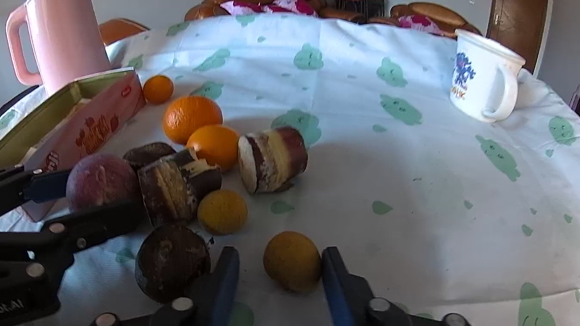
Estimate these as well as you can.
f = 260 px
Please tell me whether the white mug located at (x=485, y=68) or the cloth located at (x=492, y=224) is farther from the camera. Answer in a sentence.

Comparing the white mug located at (x=485, y=68) with the cloth located at (x=492, y=224), the object at greater depth is the white mug.

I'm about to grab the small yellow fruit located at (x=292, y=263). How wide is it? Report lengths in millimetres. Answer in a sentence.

Side to side, the width of the small yellow fruit located at (x=292, y=263) is about 29 mm.

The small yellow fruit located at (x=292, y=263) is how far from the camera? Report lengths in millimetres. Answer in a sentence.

From the viewpoint of this photo, the small yellow fruit located at (x=292, y=263) is 111 mm away.

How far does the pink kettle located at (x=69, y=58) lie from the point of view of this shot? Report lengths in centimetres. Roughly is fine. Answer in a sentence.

From where the picture was taken, the pink kettle located at (x=69, y=58) is about 29 cm away.

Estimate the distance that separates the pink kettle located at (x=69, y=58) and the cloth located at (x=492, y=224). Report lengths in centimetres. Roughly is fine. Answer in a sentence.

Measured point to point, the pink kettle located at (x=69, y=58) and the cloth located at (x=492, y=224) are 57 cm apart.

